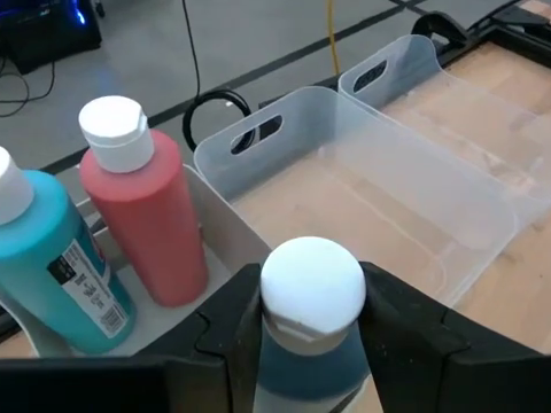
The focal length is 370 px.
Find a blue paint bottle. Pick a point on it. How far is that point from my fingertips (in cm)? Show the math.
Where the fingertips would meet: at (304, 275), depth ≈ 11.0 cm
Blue paint bottle: at (18, 233), depth ≈ 15.4 cm
Ahead = object depth − fingertip depth = 15.4 − 11.0 = 4.4 cm
Right of the fingertips ≈ -11.5 cm
Down from the fingertips ≈ -0.9 cm
Distance = √(ahead² + right² + down²) = √(4.4² + (-11.5)² + (-0.9)²) = 12.3 cm
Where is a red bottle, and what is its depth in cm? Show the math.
Position in the image: (131, 172)
Opposite edges: (99, 212), (186, 190)
Size in pixels = √((186 − 99)² + (212 − 190)²) = 90 px
True size ≈ 4.4 cm
Distance = focal length × true size / size in pixels = 370 × 4.4 / 90 = 18.1 cm
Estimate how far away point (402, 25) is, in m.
2.31
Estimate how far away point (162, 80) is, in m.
1.92
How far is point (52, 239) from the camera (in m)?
0.16
